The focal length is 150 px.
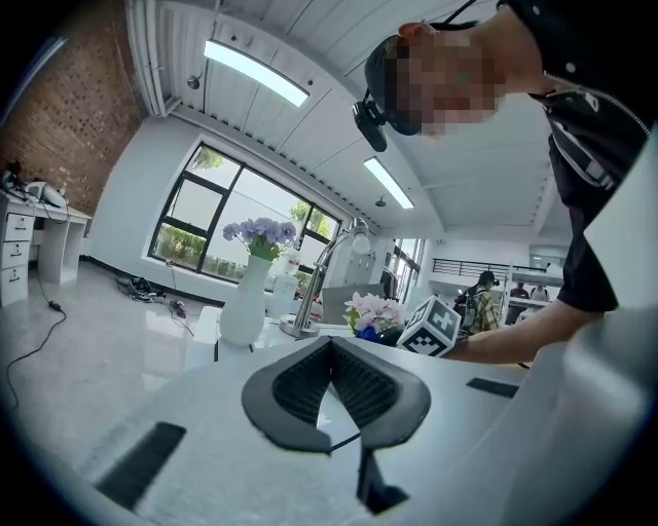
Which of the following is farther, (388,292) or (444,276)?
(444,276)

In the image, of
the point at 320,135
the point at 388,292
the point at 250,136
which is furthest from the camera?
the point at 388,292

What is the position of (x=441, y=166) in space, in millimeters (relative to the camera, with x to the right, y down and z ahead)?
(1563, -1294, 1669)

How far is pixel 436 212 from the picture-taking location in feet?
7.93

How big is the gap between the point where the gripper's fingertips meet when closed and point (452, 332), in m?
0.20

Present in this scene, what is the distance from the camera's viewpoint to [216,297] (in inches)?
87.28

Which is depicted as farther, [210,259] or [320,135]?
[210,259]

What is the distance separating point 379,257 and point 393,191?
2556 millimetres

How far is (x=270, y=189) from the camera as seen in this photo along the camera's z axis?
2.92 metres

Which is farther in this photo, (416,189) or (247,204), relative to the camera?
(247,204)

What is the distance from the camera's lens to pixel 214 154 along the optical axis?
2148mm

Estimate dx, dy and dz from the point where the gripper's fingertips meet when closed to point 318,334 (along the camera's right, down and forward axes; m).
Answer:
(-0.044, 0.209, 0.404)

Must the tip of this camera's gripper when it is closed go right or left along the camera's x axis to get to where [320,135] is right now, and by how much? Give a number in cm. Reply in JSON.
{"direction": "left", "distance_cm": 12.6}

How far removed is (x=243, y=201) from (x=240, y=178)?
47.3 centimetres

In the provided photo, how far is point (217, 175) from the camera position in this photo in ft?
7.40

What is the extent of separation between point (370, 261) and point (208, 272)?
3.46m

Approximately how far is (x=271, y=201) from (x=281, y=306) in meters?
2.07

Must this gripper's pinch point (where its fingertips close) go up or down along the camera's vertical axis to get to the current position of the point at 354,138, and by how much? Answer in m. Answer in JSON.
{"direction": "up", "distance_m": 1.731}

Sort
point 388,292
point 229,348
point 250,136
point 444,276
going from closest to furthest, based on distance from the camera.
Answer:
point 229,348, point 250,136, point 388,292, point 444,276

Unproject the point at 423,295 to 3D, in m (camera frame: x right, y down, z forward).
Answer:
(2.411, 0.899, 3.547)

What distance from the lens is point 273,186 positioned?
2.94 metres

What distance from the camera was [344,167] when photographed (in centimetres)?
245.6

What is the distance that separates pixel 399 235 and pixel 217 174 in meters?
4.30

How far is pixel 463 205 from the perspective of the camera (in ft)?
7.11

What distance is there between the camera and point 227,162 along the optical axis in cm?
232.5

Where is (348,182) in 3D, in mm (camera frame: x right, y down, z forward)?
(382, -1527, 2829)

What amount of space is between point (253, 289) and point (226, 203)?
291.4cm
